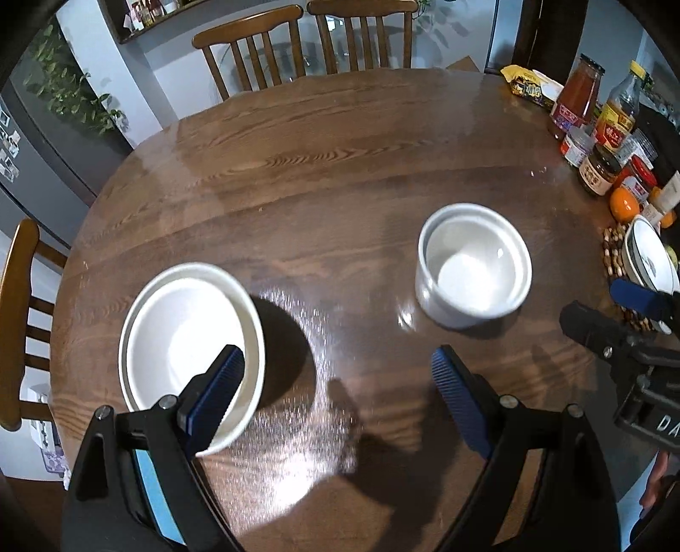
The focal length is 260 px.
the spot at pixel x=314, y=351 camera distance: 21 cm
lens-to-spot at pixel x=322, y=106 distance: 35 cm
the spot at pixel x=371, y=352–the spot at pixel x=477, y=361 distance: 9 cm
the spot at pixel x=526, y=219 to the spot at pixel x=397, y=121 straight line: 22 cm
the spot at pixel x=371, y=352 depth (from camera): 20 cm
the spot at pixel x=238, y=91 camera range: 87 cm
the spot at pixel x=397, y=121 vs the spot at pixel x=526, y=219 depth delta: 8 cm
the spot at pixel x=477, y=361 camera distance: 19 cm
